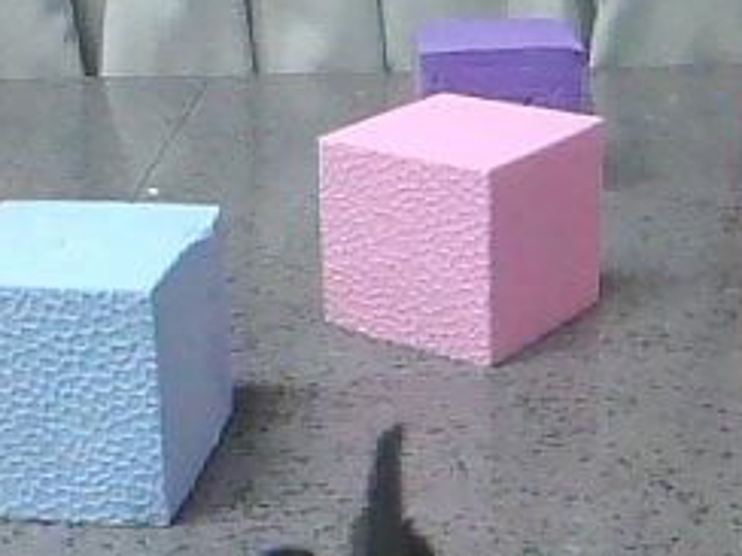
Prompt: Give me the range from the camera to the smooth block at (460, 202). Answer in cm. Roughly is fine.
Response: 41 centimetres

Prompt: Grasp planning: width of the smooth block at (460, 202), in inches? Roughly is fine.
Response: 3 inches

